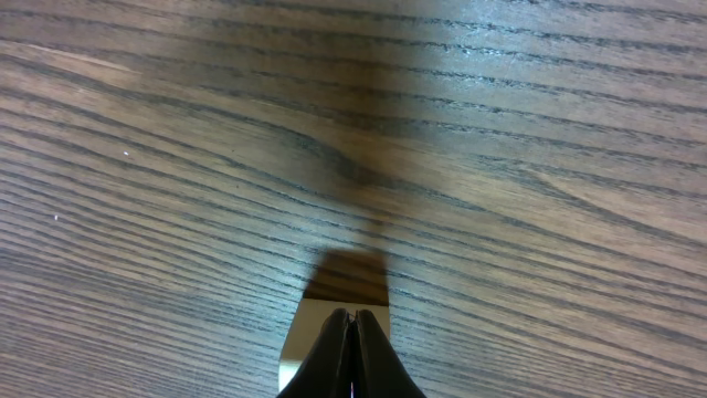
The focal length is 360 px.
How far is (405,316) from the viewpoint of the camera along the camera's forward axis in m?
0.122

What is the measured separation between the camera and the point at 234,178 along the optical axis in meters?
0.111

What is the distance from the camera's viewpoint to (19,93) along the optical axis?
10.8cm

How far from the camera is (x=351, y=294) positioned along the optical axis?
0.121 m

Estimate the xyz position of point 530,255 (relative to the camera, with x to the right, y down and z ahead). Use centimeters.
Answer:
(5.6, 1.8, 11.1)

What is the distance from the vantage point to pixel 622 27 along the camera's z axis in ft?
0.293

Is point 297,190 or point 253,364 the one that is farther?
point 253,364

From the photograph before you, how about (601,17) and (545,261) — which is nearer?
(601,17)

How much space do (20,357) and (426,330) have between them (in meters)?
0.163

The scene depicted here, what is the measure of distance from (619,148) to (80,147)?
16.1cm

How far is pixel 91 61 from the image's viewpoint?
103 mm

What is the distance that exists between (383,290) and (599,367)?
8.0cm

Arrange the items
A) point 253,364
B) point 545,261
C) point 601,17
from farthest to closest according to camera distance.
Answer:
point 253,364 → point 545,261 → point 601,17

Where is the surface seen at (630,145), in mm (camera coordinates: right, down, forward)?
(77, -14, 98)

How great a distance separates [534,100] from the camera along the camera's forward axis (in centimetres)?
9.7

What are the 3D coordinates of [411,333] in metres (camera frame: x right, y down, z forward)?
(0.021, 0.047, 0.124)

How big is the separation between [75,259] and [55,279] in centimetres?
1.3

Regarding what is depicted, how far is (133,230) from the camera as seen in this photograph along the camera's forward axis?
120 millimetres

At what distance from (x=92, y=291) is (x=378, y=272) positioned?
0.105m

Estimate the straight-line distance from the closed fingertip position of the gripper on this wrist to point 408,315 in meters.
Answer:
0.034

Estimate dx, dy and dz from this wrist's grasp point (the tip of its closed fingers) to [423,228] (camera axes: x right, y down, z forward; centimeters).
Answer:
(2.3, -2.5, 1.7)

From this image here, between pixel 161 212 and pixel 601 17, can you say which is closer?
pixel 601 17

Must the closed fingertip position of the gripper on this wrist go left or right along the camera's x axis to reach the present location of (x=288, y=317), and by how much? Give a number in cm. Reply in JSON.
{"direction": "left", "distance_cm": 2.2}

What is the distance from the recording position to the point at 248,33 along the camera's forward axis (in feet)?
0.320

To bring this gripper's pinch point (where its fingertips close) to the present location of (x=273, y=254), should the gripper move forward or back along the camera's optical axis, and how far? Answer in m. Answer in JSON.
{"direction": "forward", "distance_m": 0.024}

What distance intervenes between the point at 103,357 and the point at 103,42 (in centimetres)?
11.8

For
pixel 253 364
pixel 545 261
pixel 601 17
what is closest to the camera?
pixel 601 17
